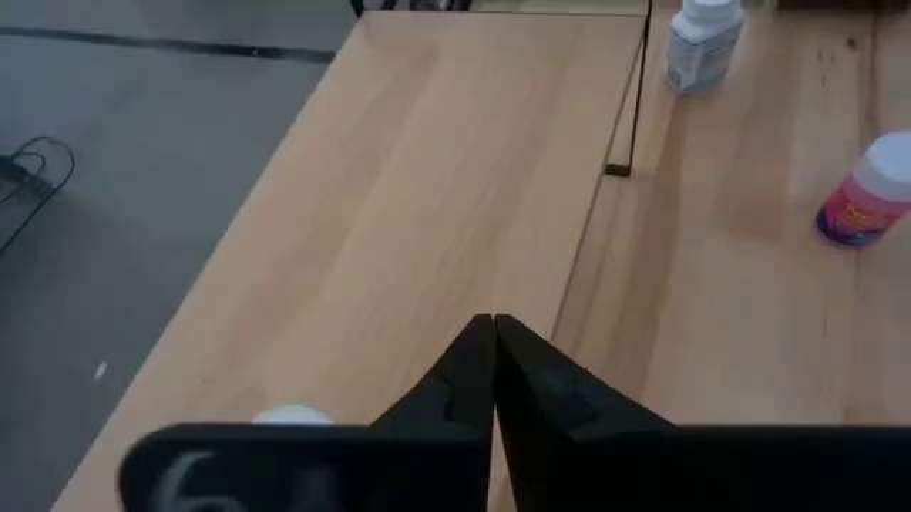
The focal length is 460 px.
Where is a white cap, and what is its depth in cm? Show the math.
Position in the image: (884, 168)
Opposite edges: (881, 137), (881, 198)
Span in the image = 198 − 137 = 61 px
Actual span ≈ 3.6 cm
Distance from the camera = focal length × actual span ÷ span in the image = 460 × 3.6 ÷ 61 = 27.1 cm
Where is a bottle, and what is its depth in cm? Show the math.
Position in the image: (706, 26)
Opposite edges: (670, 42), (734, 49)
Span in the image = √((734 − 670)² + (49 − 42)²) = 64 px
Actual span ≈ 5.2 cm
Distance from the camera = focal length × actual span ÷ span in the image = 460 × 5.2 ÷ 64 = 37.4 cm
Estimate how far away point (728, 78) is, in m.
0.406
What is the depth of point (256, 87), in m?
1.909
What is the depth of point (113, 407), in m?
1.376
